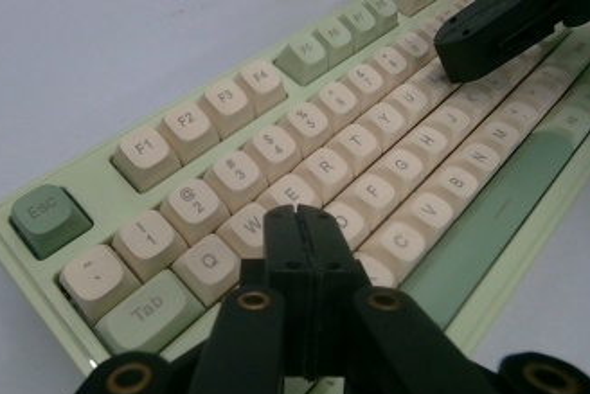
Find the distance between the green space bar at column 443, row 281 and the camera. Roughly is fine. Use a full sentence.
The camera's distance to the green space bar at column 443, row 281 comes out to 5 in.
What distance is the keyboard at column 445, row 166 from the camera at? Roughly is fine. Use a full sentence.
The camera's distance to the keyboard at column 445, row 166 comes out to 6 in.
